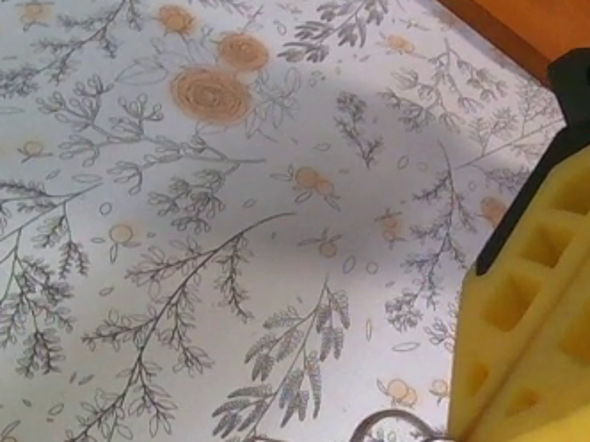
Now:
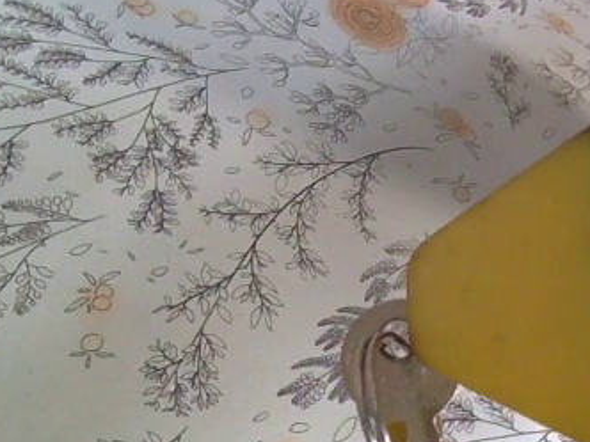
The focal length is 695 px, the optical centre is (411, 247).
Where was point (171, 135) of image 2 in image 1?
[41, 274]
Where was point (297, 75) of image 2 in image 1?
[151, 176]
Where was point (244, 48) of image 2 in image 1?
[94, 164]
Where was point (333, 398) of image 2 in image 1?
out of view
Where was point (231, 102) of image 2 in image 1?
[92, 222]
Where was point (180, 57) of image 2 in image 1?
[34, 192]
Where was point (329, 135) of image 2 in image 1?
[192, 228]
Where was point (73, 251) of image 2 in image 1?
out of view
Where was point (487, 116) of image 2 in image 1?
[342, 162]
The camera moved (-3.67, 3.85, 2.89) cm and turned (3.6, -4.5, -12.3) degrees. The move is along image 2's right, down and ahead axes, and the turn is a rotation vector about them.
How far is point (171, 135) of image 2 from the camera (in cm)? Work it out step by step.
Same point in image 1: (41, 274)
Lens distortion: small
Without the rotation = (41, 274) rotated by (-3.6, 4.5, 12.3) degrees = (106, 245)
Shift in y = 245 - 135 = 110 px
Pixels from centre = 245 - 247 = -2 px
Depth = (focal length · move down - pixels from centre · move ahead) / shift = (695 · 3.85 - (-2) · 2.89) / 110 = (2675.75 - (-5.78)) / 110 = 2681.53 / 110 = 24.4 cm
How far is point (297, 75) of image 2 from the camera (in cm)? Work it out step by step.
Same point in image 1: (151, 176)
Lens distortion: small
Without the rotation = (151, 176) rotated by (-3.6, 4.5, 12.3) degrees = (228, 175)
Shift in y = 175 - 75 = 100 px
Pixels from centre = 175 - 247 = -72 px
Depth = (focal length · move down - pixels from centre · move ahead) / shift = (695 · 3.85 - (-72) · 2.89) / 100 = (2675.75 - (-208.08)) / 100 = 2883.83 / 100 = 28.8 cm
